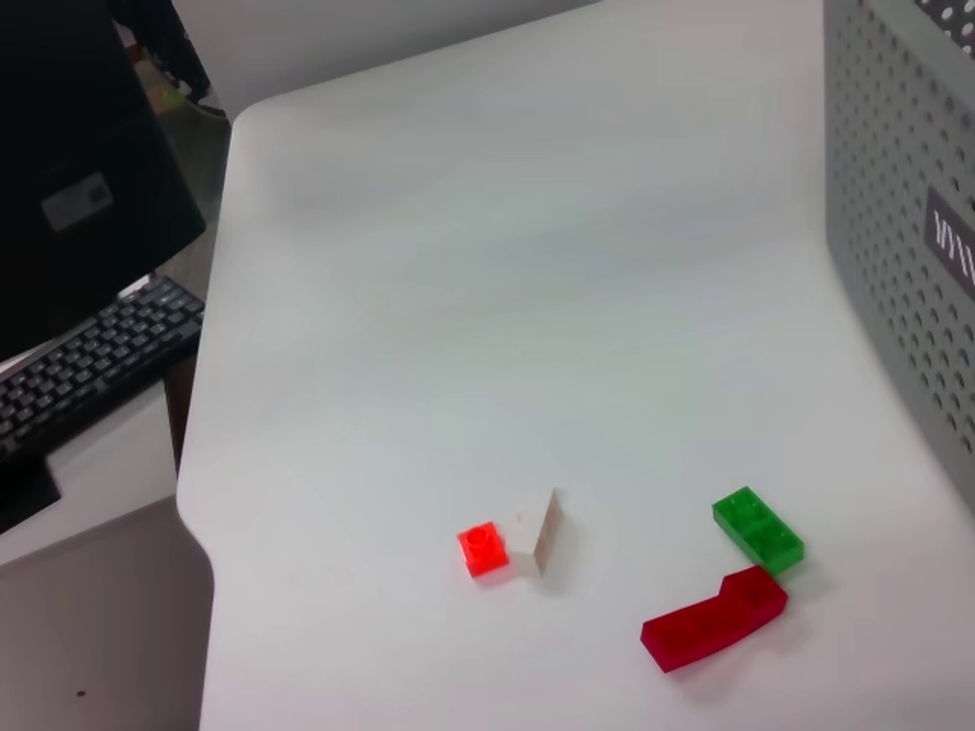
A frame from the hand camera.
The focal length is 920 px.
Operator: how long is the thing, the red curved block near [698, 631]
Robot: approx. 4.8cm
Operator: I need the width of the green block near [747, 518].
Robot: approx. 1.7cm
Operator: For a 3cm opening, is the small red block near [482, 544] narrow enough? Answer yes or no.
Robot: yes
